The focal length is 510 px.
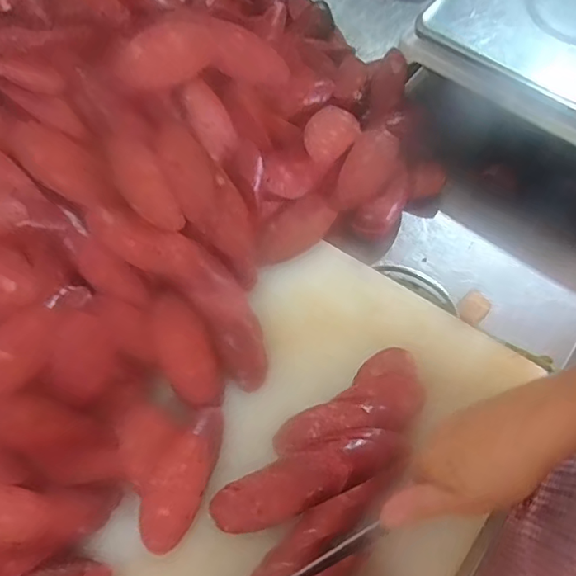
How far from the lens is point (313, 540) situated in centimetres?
31.9

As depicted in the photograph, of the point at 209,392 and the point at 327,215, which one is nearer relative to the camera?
the point at 209,392

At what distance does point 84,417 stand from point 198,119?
242 mm

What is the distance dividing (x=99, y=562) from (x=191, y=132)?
0.326 m

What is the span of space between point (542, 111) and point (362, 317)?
230mm

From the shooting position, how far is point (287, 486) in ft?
1.139

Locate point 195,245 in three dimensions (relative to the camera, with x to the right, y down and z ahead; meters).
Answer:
(-0.067, -0.029, 0.427)

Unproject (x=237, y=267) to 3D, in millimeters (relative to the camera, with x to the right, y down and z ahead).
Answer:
(-38, -14, 445)

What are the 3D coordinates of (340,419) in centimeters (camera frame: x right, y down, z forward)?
(3.9, 9.8, 36.8)

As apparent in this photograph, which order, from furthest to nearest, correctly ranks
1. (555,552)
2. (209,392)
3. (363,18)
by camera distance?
(363,18), (209,392), (555,552)

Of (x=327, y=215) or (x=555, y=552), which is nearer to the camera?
(x=555, y=552)

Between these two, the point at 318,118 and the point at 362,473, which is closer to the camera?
the point at 362,473

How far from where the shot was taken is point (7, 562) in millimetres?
360

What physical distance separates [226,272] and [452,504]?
9.96 inches

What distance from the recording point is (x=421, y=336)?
1.331 ft

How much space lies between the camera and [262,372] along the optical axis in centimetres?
41.9

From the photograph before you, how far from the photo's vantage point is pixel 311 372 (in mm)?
414

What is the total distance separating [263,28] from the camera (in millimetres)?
478

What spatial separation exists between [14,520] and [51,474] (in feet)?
0.109

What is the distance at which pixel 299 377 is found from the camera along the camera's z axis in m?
0.414

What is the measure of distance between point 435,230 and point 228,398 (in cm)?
24.0

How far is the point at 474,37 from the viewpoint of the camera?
1.459 feet

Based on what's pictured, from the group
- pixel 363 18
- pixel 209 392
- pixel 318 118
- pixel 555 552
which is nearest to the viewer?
pixel 555 552
